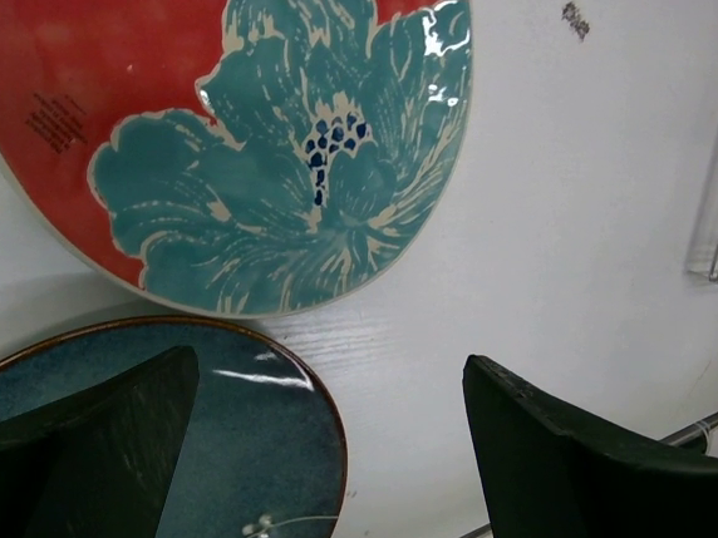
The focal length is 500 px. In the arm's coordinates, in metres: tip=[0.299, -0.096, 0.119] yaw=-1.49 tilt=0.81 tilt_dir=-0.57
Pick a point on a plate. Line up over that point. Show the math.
Plate: pixel (242, 157)
Spot straight below the gripper: (235, 300)
Gap right in the picture ≈ 0.011 m
Gap up in the picture ≈ 0.060 m
Picture right, in the arm's axes = (cos(yaw), sin(yaw)) = (cos(-1.49), sin(-1.49)) = (0.081, -0.997)
Picture up, in the arm's axes = (-sin(yaw), cos(yaw)) = (0.997, 0.081)
Move = gap right * picture right + gap up * picture up = 0.011 * (0.081, -0.997) + 0.060 * (0.997, 0.081) = (0.061, -0.006) m
New position = tip + move = (0.299, -0.096) + (0.061, -0.006) = (0.360, -0.102) m
Length of the move = sqrt(0.061^2 + (-0.006)^2) = 0.061 m
Lined up before the move (within 0.02 m)? 0.061 >= 0.02, so no
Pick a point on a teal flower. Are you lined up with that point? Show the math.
Teal flower: pixel (267, 207)
Spot straight below the gripper: (235, 300)
Gap right in the picture ≈ 0.021 m
Gap up in the picture ≈ 0.038 m
Picture right, in the arm's axes = (cos(yaw), sin(yaw)) = (cos(-1.49), sin(-1.49)) = (0.081, -0.997)
Picture up, in the arm's axes = (-sin(yaw), cos(yaw)) = (0.997, 0.081)
Move = gap right * picture right + gap up * picture up = 0.021 * (0.081, -0.997) + 0.038 * (0.997, 0.081) = (0.040, -0.018) m
New position = tip + move = (0.299, -0.096) + (0.040, -0.018) = (0.339, -0.114) m
Length of the move = sqrt(0.040^2 + (-0.018)^2) = 0.044 m
Lined up (within 0.02 m)? 0.044 >= 0.02, so no
